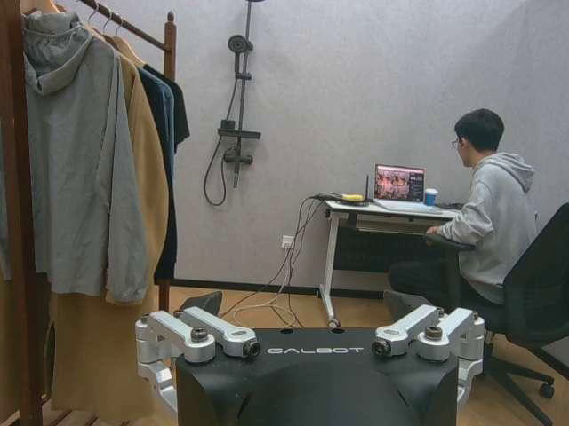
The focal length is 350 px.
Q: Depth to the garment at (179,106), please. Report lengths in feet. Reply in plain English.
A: 3.8 feet, roughly.
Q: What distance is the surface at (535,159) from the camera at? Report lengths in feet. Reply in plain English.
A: Close to 6.9 feet.
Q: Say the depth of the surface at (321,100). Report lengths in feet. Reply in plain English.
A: Around 7.7 feet.
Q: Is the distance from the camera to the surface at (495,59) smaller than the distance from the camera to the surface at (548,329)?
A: nope
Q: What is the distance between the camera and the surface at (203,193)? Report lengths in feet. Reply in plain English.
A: Depth: 7.9 feet.
